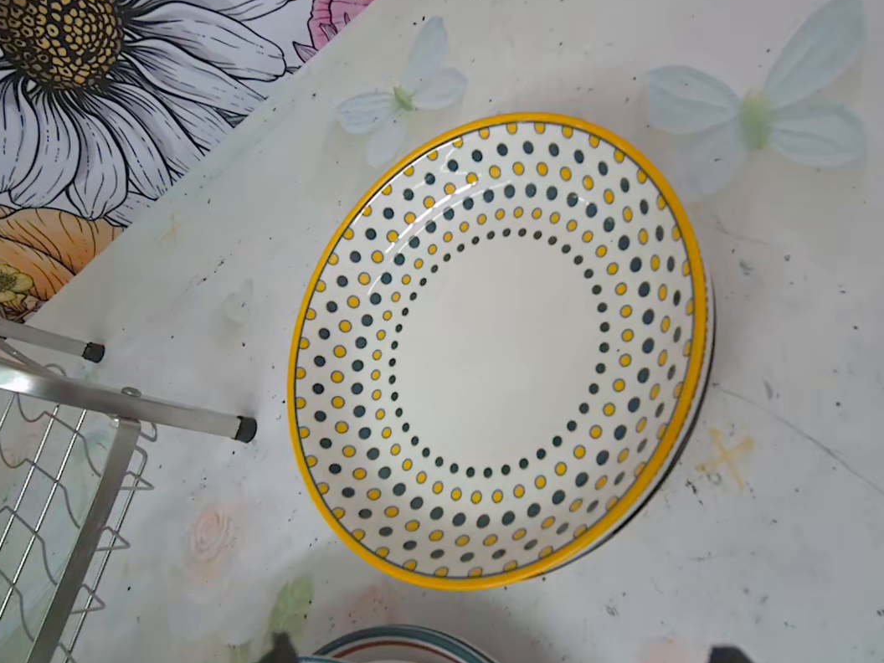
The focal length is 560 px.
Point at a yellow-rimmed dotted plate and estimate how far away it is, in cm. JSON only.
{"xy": [501, 352], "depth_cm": 28.8}
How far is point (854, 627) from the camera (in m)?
0.212
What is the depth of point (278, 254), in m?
0.430
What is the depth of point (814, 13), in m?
0.285
